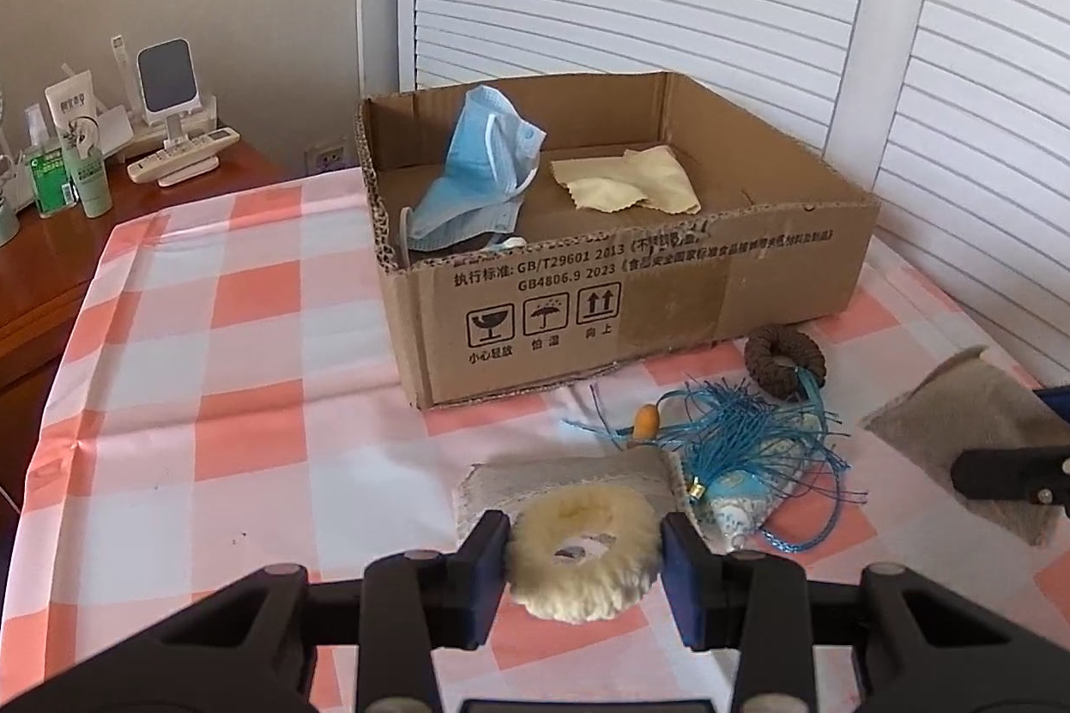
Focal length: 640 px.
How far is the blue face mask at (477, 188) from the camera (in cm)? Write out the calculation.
Real span ≈ 8.3 cm
Opposite edges: (452, 244), (514, 109)
Span in the image = √((514 - 452)² + (244 - 109)²) = 149 px
Distance from the camera = focal length · real span / span in the image = 640 · 8.3 / 149 = 35.7 cm
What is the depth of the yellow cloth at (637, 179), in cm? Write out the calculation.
Real span ≈ 9.1 cm
Opposite edges: (556, 179), (688, 179)
Span in the image = 688 - 556 = 132 px
Distance from the camera = focal length · real span / span in the image = 640 · 9.1 / 132 = 44.1 cm
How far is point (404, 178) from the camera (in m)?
0.437
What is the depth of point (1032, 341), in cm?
43.0
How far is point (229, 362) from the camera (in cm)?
30.0
